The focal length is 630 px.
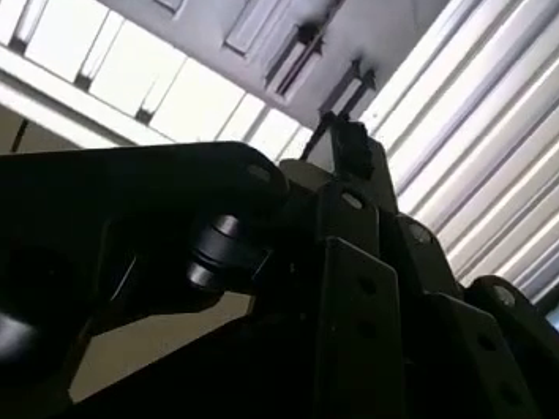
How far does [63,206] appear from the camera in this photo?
85mm

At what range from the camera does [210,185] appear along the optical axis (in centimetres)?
10.3

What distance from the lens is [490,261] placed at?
42.5 centimetres

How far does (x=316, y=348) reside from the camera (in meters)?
0.07

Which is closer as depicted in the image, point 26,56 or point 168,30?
point 168,30

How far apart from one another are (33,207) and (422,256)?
0.07m

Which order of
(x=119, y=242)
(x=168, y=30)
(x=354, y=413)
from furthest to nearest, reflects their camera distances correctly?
(x=168, y=30)
(x=119, y=242)
(x=354, y=413)

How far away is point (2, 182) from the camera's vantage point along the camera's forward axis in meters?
0.08

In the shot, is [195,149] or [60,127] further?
[60,127]

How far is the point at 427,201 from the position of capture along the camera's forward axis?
15.85 inches

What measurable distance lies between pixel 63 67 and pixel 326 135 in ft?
0.85

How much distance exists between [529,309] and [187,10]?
27.1 centimetres

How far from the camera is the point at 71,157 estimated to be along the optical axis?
9.4cm

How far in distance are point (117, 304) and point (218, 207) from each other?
0.02 m

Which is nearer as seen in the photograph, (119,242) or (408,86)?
(119,242)

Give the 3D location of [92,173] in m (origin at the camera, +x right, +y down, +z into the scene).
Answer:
(-0.027, -0.005, 0.093)

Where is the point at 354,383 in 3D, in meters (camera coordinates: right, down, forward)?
(0.009, 0.020, 0.072)

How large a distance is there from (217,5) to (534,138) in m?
0.20

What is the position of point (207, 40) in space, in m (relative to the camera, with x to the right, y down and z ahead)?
(-0.039, -0.092, 0.341)

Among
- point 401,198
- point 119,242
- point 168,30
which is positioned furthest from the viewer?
point 401,198

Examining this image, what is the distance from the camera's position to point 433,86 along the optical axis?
0.36 m

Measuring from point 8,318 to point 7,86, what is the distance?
343 mm

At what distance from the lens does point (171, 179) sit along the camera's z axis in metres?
0.10
